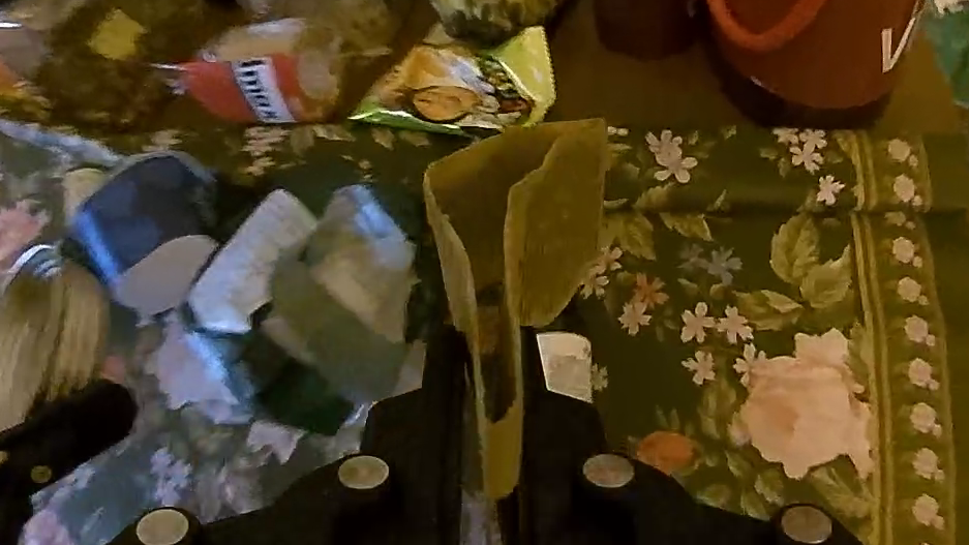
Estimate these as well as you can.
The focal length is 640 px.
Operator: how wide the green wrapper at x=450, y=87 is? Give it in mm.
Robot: ~87 mm.
